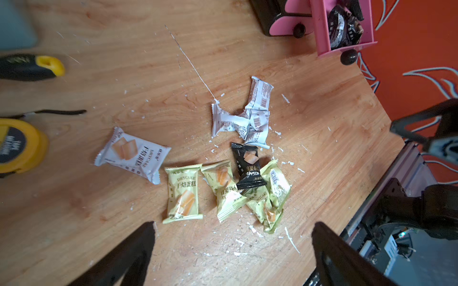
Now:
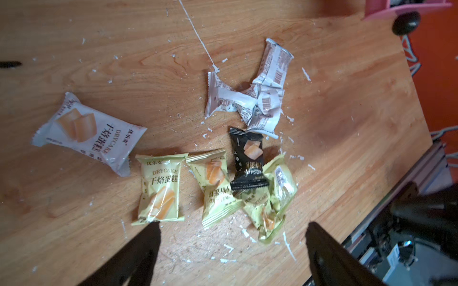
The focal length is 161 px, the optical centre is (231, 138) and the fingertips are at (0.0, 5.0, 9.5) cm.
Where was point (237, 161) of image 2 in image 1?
[239, 167]
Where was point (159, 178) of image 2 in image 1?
[182, 183]
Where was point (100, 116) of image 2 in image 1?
[139, 141]
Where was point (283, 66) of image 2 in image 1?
[266, 94]
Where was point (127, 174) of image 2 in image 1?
[158, 183]
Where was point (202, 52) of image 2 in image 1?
[206, 90]
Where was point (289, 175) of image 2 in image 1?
[282, 176]
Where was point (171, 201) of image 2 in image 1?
[192, 201]
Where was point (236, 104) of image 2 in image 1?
[234, 125]
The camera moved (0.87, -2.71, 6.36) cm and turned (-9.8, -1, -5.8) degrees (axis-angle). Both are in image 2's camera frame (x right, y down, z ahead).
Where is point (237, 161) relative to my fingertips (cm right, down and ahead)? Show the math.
Same point in image 1: (239, 167)
Lens distortion: small
Corrected for the turn = (239, 167) rotated by (9.8, 1, 5.8) degrees = (240, 140)
Shift in y = 140 − 161 = -21 px
Pixels from centre = 140 − 138 = 2 px
Depth = (focal length × move down − pixels from centre × move ahead) ÷ shift = (161 × (-2.71) − 2 × 6.36) ÷ (-21) = (-436.31 − 12.72) ÷ (-21) = -449.03 ÷ (-21) = 21.4 cm
Right of the camera ≈ 0.8 cm
Down from the camera ≈ 2.8 cm
Offset = (right, down, depth) − fingertips = (0.8, 2.8, 21.4) − (0.0, 5.0, 9.5) = (0.8, -2.2, 11.9) cm
Between the fingers? no
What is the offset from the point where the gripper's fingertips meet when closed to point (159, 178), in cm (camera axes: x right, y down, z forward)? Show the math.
Same point in image 1: (182, 183)
Lens distortion: small
Corrected for the turn = (182, 183) rotated by (9.8, 1, 5.8) degrees = (184, 149)
Shift in y = 149 − 178 = -29 px
Pixels from centre = 149 − 138 = 11 px
Depth = (focal length × move down − pixels from centre × move ahead) ÷ shift = (161 × (-2.71) − 11 × 6.36) ÷ (-29) = (-436.31 − 69.96) ÷ (-29) = -506.27 ÷ (-29) = 17.5 cm
Right of the camera ≈ -7.8 cm
Down from the camera ≈ 4.1 cm
Offset = (right, down, depth) − fingertips = (-7.8, 4.1, 17.5) − (0.0, 5.0, 9.5) = (-7.8, -0.9, 8.0) cm
Between the fingers? no
